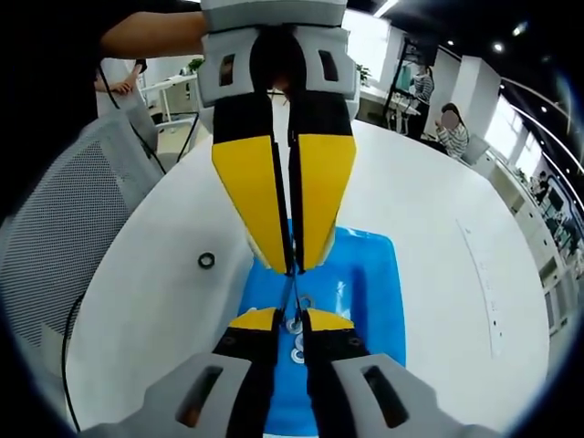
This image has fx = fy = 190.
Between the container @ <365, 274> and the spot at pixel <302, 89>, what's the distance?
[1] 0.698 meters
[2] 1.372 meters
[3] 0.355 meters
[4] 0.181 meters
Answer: 4
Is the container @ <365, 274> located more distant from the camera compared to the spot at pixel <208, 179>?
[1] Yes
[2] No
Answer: 2
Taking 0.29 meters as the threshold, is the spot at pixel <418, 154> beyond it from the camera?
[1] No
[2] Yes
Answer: 2
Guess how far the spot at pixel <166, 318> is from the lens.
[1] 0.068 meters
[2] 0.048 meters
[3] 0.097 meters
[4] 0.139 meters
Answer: 4
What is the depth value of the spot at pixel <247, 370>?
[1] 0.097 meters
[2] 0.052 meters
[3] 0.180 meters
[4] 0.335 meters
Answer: 2
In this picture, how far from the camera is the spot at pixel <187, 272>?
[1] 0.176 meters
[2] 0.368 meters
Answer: 1
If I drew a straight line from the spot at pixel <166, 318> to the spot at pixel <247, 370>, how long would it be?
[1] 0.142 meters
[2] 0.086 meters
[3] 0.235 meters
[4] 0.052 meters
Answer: 1
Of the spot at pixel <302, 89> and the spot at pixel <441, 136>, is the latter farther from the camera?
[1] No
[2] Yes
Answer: 2
